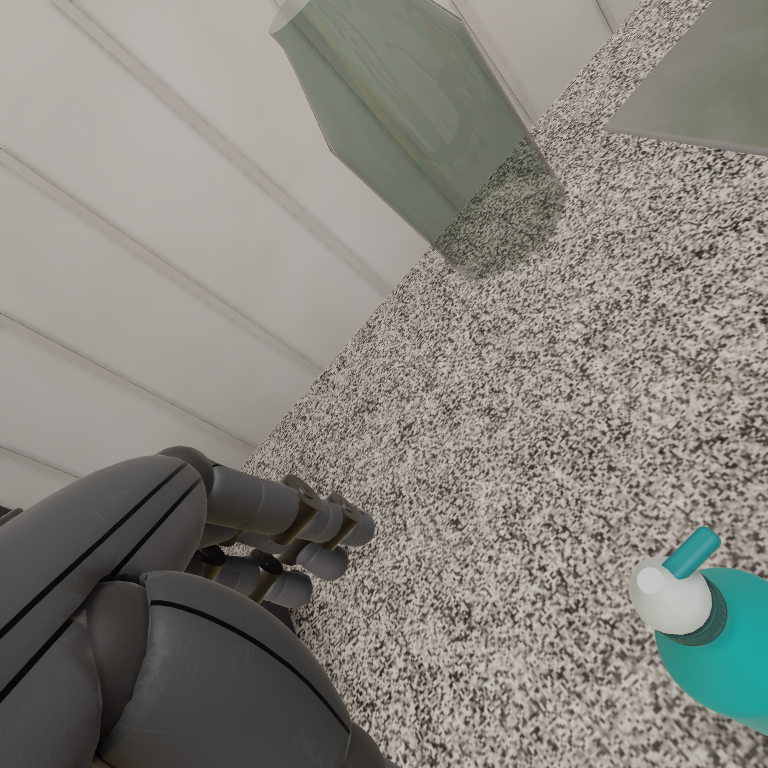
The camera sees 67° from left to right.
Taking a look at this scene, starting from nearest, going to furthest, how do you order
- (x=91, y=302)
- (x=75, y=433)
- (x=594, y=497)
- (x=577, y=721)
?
1. (x=577, y=721)
2. (x=594, y=497)
3. (x=91, y=302)
4. (x=75, y=433)

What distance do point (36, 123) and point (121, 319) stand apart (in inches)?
13.75

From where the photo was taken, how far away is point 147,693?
0.067 metres

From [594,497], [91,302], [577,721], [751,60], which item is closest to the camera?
[577,721]

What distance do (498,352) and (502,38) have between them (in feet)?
2.584

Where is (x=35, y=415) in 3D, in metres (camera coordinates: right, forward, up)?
(-0.679, 1.123, -0.061)

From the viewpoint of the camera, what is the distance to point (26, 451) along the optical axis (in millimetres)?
1149

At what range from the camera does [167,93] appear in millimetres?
958

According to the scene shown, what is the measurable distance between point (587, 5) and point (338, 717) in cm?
142.9

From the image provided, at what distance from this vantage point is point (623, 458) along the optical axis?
0.523 metres

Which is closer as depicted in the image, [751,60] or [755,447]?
[755,447]

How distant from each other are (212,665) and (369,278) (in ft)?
4.005

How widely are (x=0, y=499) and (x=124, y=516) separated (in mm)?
1335

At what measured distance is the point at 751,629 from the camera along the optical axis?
0.820 feet

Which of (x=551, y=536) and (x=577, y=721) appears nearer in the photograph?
(x=577, y=721)

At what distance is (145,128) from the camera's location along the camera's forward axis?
97.3 cm

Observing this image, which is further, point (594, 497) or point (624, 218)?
point (624, 218)

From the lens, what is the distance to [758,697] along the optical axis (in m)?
0.252

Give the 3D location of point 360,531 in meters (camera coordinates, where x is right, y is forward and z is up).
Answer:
(-0.007, 0.172, -0.044)

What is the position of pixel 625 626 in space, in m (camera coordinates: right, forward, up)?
(0.190, 0.453, -0.191)

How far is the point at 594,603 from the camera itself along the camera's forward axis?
0.477 m

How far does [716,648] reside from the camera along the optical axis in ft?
0.815

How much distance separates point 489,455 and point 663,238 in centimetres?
29.7
